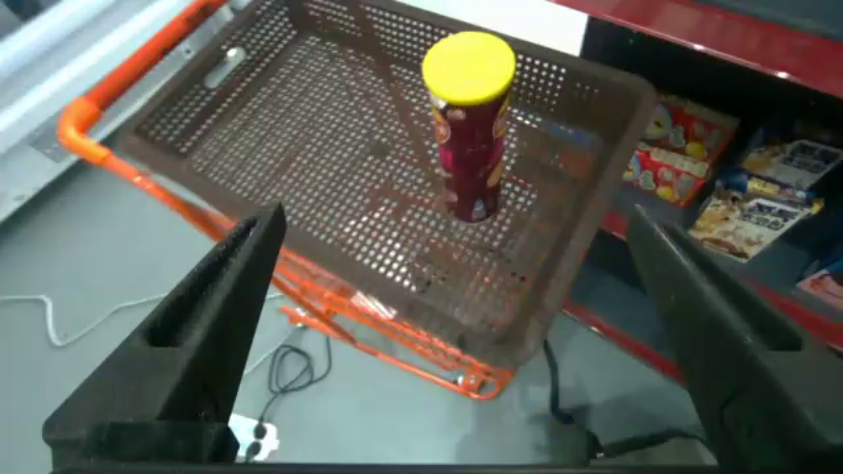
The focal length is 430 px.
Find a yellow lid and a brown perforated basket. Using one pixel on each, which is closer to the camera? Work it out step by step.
Yellow lid: at (469, 67), depth ≈ 34.4 cm
Brown perforated basket: at (264, 119), depth ≈ 63.0 cm
Depths: 34.4 < 63.0
Closer to the camera: yellow lid
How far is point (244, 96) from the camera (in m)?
0.645
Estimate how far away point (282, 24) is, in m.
0.656
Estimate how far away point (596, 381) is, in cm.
115.6
